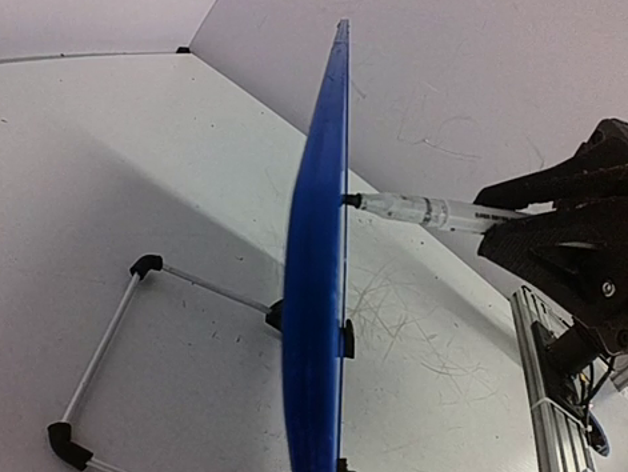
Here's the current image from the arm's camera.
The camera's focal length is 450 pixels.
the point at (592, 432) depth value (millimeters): 502
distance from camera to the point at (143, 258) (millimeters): 297
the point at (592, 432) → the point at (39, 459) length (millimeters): 634
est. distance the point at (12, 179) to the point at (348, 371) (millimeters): 298
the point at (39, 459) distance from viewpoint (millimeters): 164
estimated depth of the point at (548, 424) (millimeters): 449
